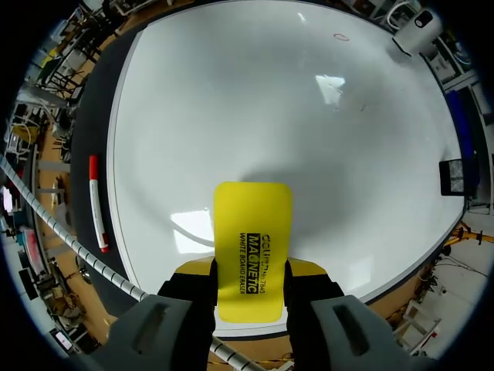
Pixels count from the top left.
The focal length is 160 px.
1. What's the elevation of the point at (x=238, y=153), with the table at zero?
Relative to the table, the height of the point at (x=238, y=153) is 0.0 centimeters.
